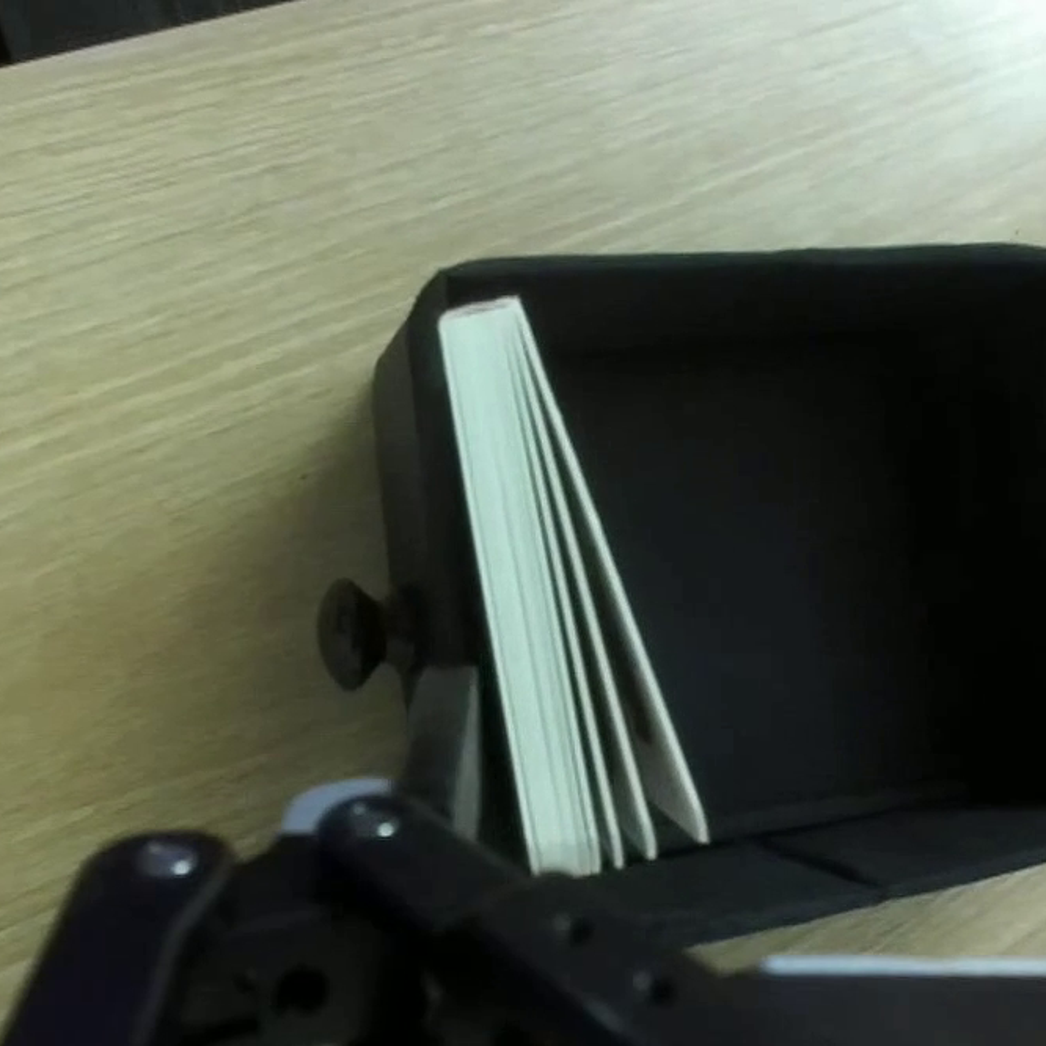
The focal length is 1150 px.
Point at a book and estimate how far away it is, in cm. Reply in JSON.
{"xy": [515, 473], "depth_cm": 18.0}
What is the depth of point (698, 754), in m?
0.291
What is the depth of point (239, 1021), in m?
0.112
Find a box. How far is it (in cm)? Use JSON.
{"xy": [852, 413], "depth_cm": 31.3}
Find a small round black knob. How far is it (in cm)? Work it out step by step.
Position in the image: (349, 610)
Endpoints: (352, 581), (352, 688)
Size in pixels = 688 - 581 = 107 px
Physical size ≈ 2.2 cm
Distance from the camera = focal length × physical size / size in pixels = 1150 × 2.2 / 107 = 23.6 cm
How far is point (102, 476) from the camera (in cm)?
26.2
